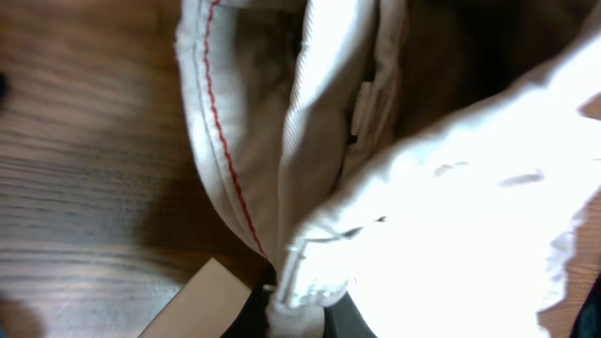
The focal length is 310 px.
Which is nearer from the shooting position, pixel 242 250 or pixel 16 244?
pixel 16 244

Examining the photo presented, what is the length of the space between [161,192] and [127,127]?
0.04m

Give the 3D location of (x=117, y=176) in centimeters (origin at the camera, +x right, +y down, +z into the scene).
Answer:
(-9.0, 0.4, 14.9)

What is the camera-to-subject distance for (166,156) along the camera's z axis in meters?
0.16

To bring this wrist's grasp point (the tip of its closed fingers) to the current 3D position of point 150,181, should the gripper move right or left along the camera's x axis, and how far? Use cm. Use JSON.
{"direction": "left", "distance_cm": 7.6}

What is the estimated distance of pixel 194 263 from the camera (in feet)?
0.59

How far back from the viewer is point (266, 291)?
0.07 m

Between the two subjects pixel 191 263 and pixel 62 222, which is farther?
pixel 191 263

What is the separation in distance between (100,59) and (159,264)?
109 millimetres

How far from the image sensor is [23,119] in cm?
12.7

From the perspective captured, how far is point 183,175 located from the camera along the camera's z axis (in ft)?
0.53

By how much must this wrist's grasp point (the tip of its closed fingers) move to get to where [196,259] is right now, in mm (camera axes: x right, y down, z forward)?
(-61, 19, 84)

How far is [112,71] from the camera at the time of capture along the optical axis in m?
0.14

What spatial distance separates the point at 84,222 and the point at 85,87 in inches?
2.54

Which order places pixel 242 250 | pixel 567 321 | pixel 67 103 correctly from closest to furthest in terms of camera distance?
1. pixel 67 103
2. pixel 242 250
3. pixel 567 321

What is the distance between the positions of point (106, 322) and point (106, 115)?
0.11 m

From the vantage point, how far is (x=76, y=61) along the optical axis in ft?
0.42

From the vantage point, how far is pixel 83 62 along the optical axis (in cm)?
13.0

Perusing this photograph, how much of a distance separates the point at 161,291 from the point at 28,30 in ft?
0.46

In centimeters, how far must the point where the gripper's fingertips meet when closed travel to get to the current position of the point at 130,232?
10.9

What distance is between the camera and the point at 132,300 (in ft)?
0.56

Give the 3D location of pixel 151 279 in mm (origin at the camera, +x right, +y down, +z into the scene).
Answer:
(-85, 62, 171)

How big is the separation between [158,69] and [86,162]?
55mm

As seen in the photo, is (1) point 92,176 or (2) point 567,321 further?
(2) point 567,321

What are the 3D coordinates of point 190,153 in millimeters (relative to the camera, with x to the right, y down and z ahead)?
(-59, -9, 160)

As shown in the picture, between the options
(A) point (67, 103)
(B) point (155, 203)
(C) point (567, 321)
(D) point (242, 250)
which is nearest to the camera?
(A) point (67, 103)

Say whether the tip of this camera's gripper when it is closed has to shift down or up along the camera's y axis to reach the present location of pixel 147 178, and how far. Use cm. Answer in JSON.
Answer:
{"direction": "up", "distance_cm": 2.9}
